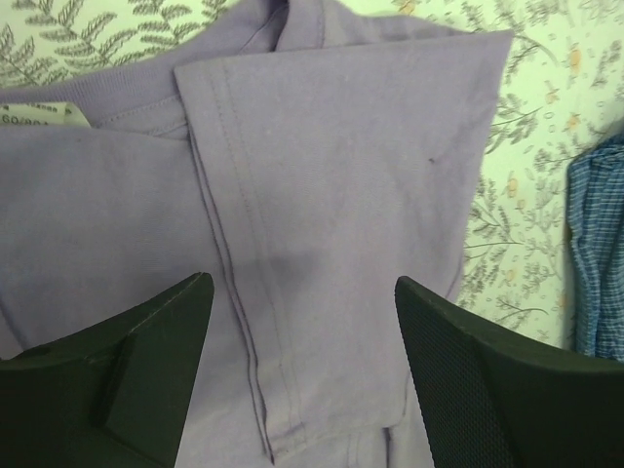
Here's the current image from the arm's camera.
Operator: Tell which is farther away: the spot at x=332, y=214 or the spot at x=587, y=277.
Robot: The spot at x=587, y=277
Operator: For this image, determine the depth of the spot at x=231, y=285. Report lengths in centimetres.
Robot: 17.5 cm
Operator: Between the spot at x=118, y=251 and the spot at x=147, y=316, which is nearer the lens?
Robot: The spot at x=147, y=316
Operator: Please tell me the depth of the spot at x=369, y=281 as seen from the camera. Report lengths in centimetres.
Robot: 21.7 cm
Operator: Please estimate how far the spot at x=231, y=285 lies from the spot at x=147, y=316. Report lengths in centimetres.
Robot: 7.8 cm
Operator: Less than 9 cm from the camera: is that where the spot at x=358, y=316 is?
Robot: No
